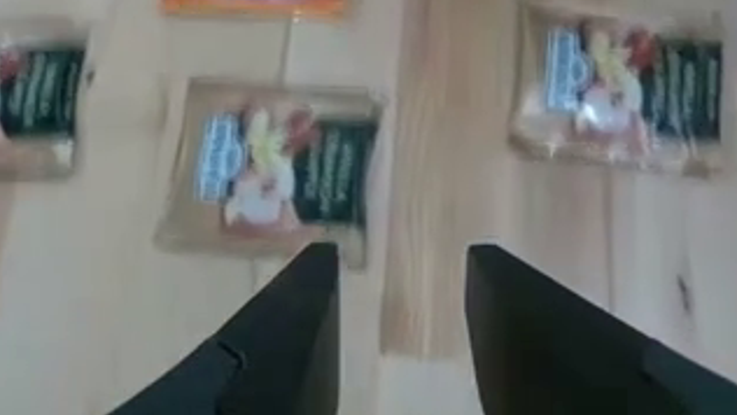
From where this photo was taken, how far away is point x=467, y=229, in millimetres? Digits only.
272
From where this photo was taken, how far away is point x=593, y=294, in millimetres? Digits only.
265
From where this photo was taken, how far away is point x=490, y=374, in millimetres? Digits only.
96
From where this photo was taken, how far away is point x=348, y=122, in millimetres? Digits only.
280
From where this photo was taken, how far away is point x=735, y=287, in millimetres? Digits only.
266
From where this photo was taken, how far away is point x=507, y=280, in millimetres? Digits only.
94
